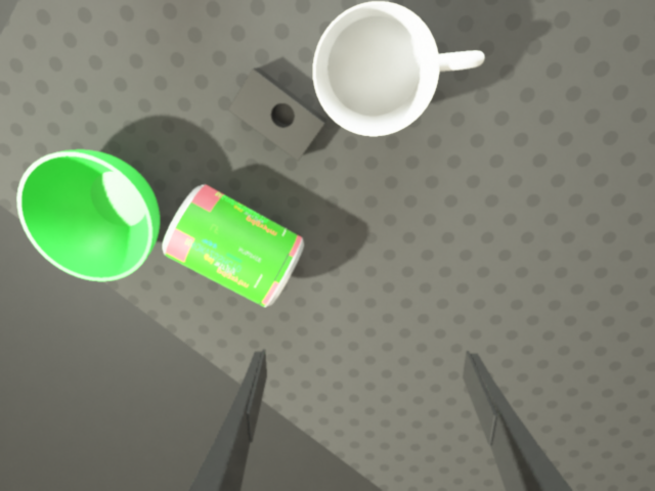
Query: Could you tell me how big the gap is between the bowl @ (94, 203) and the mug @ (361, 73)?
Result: 172mm
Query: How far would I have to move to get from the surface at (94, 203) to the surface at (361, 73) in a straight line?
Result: 289mm
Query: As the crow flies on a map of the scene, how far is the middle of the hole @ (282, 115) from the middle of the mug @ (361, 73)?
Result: 84mm
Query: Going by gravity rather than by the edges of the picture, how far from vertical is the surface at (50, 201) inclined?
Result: 25°
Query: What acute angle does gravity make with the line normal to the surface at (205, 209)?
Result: 55°
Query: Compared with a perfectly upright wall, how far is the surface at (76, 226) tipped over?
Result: 35°
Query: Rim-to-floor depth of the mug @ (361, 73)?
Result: 70mm
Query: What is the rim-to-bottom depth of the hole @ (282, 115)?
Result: 20mm
